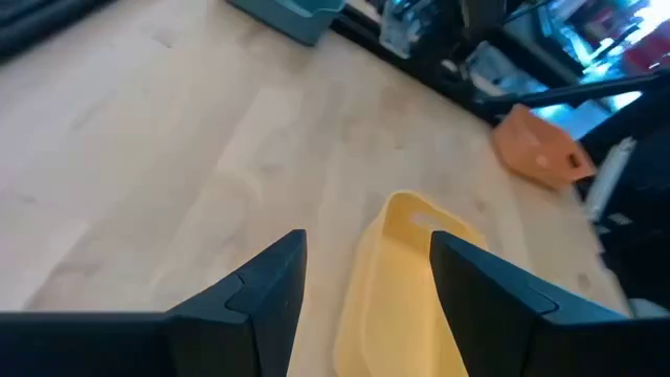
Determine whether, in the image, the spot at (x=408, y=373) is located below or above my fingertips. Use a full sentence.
In the image, the spot at (x=408, y=373) is below the fingertips.
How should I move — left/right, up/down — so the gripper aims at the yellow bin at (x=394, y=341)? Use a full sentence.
The planar move that aligns the end effector with the yellow bin is 33 mm right and 142 mm down.
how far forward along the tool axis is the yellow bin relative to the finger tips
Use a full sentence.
Along the tool axis, the yellow bin sits beyond the tool tip by 109 mm.
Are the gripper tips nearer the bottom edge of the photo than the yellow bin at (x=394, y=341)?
No.
